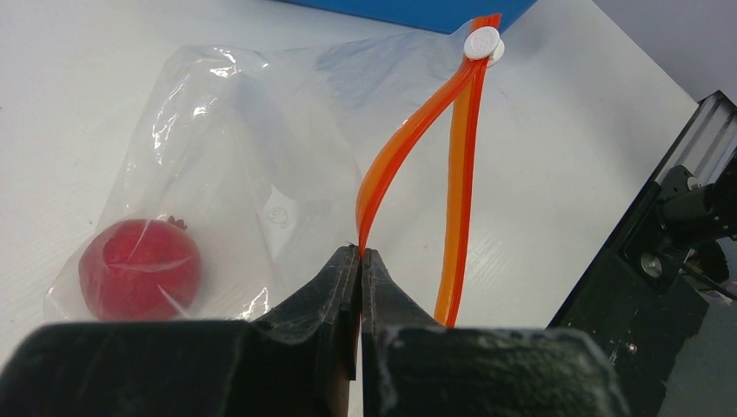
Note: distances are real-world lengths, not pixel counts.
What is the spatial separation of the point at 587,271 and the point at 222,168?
0.40 metres

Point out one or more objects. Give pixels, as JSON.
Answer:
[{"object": "zipper", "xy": [409, 139]}, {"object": "red ball", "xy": [139, 268]}]

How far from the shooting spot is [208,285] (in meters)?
0.31

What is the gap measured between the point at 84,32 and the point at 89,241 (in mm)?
205

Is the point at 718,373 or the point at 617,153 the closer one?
the point at 718,373

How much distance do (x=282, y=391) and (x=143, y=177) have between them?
0.33 meters

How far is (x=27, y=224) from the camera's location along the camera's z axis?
0.28 meters

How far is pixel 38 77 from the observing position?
1.063 ft

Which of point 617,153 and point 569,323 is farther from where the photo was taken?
point 617,153

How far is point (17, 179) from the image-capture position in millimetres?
293

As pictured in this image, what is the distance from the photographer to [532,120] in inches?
18.68

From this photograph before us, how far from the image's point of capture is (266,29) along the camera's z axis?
1.338 ft

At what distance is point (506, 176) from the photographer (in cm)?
43.1

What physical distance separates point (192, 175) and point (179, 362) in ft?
1.10

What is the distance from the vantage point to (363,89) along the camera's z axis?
418 mm

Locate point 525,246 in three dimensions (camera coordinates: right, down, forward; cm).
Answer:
(16.4, 3.6, 40.7)

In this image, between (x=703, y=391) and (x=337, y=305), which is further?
(x=703, y=391)

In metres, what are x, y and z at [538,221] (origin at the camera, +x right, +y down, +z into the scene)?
(0.185, 0.009, 0.423)
